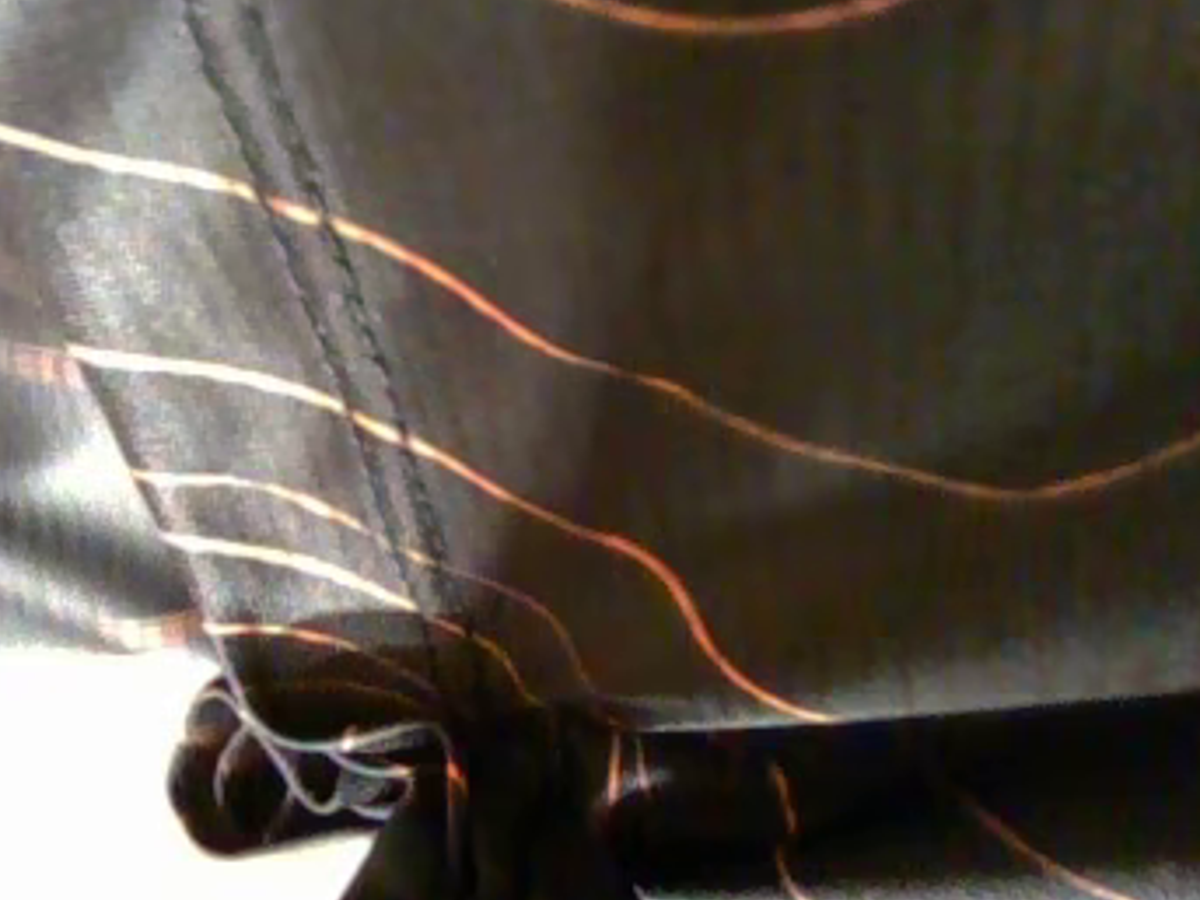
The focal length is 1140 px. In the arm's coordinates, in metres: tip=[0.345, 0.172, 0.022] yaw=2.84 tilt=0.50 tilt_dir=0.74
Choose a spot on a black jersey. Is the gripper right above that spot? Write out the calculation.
Black jersey: pixel (848, 257)
Spot straight below the gripper: (515, 731)
Offset right in the picture ≈ 0.016 m
Offset up in the picture ≈ 0.049 m
Picture right, in the arm's axes = (cos(yaw), sin(yaw)) = (cos(2.84), sin(2.84)) = (-0.955, 0.297)
Picture up, in the arm's axes = (-sin(yaw), cos(yaw)) = (-0.297, -0.955)
Move = offset right × picture right + offset up × picture up = 0.016 × (-0.955, 0.297) + 0.049 × (-0.297, -0.955) = (-0.030, -0.042) m
Target = tip + move = (0.345, 0.172) + (-0.030, -0.042) = (0.315, 0.130) m
Length of the move = √((-0.030)² + (-0.042)²) = 0.052 m
Lined up (within 0.02 m)? 0.052 ≥ 0.02, so no
